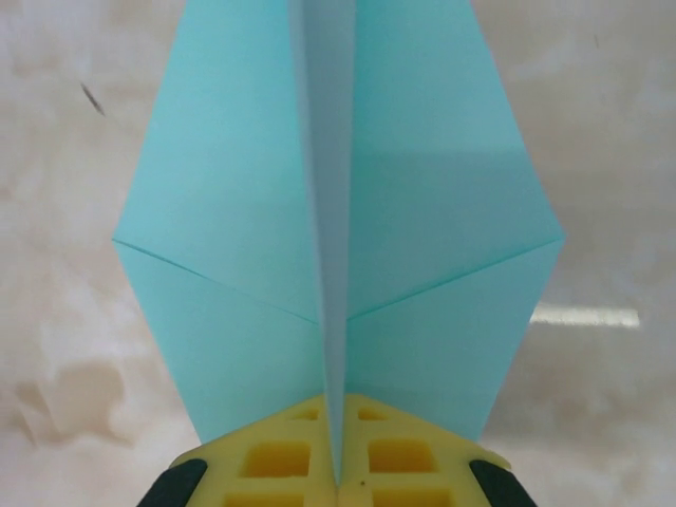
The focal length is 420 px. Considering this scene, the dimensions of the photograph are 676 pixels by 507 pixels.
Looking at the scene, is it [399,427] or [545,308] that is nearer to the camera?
[399,427]

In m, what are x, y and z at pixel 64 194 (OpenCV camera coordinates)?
(-0.091, -0.021, 0.137)

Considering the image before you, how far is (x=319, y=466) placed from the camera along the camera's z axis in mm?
62

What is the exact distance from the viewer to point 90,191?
0.447 ft

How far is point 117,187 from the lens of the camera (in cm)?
13.5

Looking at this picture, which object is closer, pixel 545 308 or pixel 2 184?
pixel 545 308

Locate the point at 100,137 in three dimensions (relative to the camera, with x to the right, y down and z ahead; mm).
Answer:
(-79, -40, 137)

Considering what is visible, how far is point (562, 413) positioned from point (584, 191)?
63 mm

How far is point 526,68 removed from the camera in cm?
12.2

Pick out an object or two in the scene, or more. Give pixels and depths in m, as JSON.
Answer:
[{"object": "plane", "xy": [243, 211], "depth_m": 0.099}]

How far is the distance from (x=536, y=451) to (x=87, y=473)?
0.14 metres

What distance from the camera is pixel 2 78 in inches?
5.59

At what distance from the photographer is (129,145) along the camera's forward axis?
0.444 feet

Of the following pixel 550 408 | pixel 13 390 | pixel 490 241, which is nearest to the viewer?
pixel 490 241

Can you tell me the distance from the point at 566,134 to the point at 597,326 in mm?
56

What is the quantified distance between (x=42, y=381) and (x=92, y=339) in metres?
0.02

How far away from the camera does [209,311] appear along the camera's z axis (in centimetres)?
10.0

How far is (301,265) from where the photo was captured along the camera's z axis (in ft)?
0.32
